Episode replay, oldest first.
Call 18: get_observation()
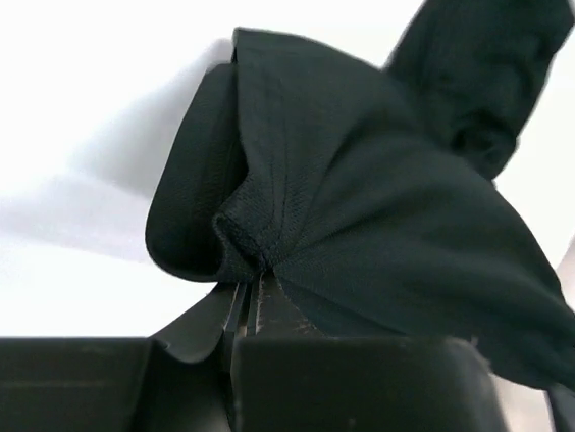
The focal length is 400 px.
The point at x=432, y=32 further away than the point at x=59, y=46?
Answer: yes
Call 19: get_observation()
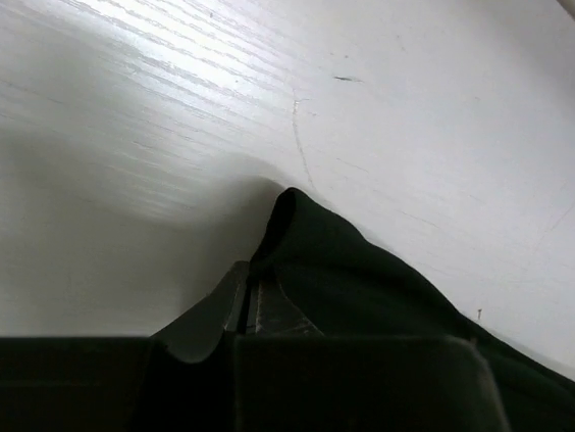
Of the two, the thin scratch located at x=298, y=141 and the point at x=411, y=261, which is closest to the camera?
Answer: the thin scratch located at x=298, y=141
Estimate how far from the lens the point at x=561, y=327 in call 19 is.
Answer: 33.2 centimeters
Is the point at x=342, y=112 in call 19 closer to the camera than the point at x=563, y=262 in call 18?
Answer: yes
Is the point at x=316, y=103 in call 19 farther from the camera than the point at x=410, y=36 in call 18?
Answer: no
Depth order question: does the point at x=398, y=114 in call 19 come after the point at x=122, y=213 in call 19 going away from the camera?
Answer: yes
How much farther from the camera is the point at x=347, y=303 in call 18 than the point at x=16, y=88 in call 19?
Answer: 18.2 centimeters
